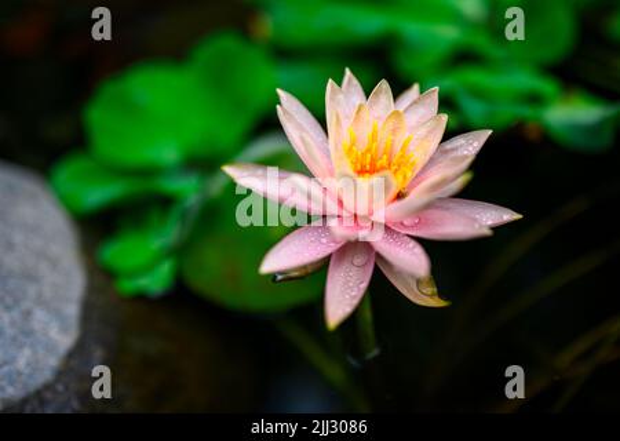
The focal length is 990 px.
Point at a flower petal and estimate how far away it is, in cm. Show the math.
Pixel: (284, 188)
Edge pixels: (223, 166), (341, 210)
Apparent size = √((341 - 223)² + (210 - 166)²) = 126 px
True size ≈ 4.3 cm
Distance = focal length · true size / apparent size = 990 · 4.3 / 126 = 33.8 cm
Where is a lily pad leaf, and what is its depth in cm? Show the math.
Pixel: (241, 257)
Edge pixels: (214, 200), (266, 312)
Apparent size = √((266 - 214)² + (312 - 200)²) = 123 px
True size ≈ 6.4 cm
Distance = focal length · true size / apparent size = 990 · 6.4 / 123 = 51.5 cm
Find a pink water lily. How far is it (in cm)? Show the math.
Pixel: (383, 174)
Edge pixels: (325, 317), (436, 88)
Apparent size = √((436 - 325)² + (317 - 88)²) = 254 px
True size ≈ 8.8 cm
Distance = focal length · true size / apparent size = 990 · 8.8 / 254 = 34.3 cm
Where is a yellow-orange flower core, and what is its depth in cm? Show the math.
Pixel: (379, 156)
Edge pixels: (343, 145), (412, 167)
Apparent size = √((412 - 343)² + (167 - 145)²) = 72 px
True size ≈ 2.6 cm
Distance = focal length · true size / apparent size = 990 · 2.6 / 72 = 35.8 cm
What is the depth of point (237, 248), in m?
0.515
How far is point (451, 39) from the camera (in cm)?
55.7
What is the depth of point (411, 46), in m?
0.551
